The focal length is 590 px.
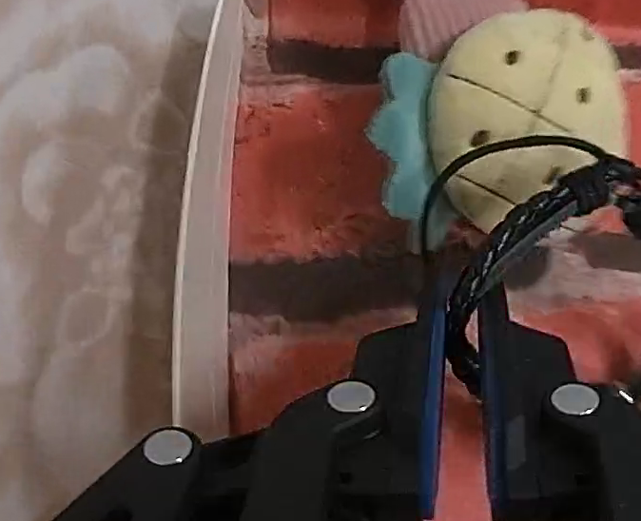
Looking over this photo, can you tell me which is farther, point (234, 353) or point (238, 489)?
point (234, 353)

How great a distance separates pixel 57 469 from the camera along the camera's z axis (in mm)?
138

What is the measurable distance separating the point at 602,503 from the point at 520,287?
0.102 metres

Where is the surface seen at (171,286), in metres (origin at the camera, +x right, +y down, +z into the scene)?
(-0.040, 0.008, 0.155)

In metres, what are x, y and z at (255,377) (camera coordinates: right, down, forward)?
(-0.017, 0.030, 0.147)

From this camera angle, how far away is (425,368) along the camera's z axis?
0.282ft

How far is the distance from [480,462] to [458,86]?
0.301 ft

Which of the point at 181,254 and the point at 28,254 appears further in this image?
the point at 28,254

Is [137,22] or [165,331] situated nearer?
[165,331]

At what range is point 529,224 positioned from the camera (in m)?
0.111

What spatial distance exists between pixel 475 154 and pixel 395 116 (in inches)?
0.84

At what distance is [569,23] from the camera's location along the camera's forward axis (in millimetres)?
133

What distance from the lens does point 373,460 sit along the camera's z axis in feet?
0.243

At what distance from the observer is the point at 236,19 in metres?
0.178

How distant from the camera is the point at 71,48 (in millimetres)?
200

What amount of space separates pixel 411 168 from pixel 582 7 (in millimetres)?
115

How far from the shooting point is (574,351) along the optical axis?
0.145 m
